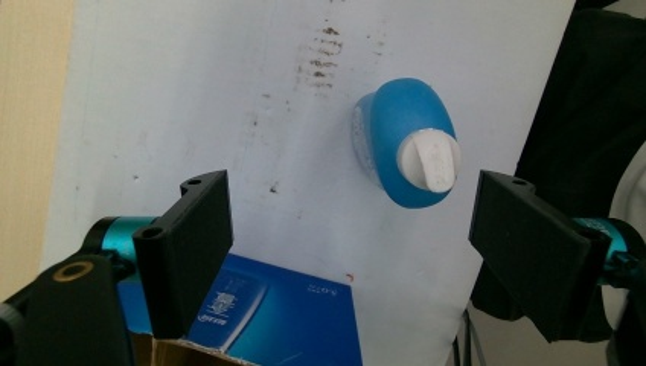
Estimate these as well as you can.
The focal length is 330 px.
For horizontal centring in the photo, must the white cap at column 428, row 148 travel left or right?
1) right
2) left

2

Can you confirm whether the white cap at column 428, row 148 is narrower than 2 centimetres?
1) No
2) Yes

1

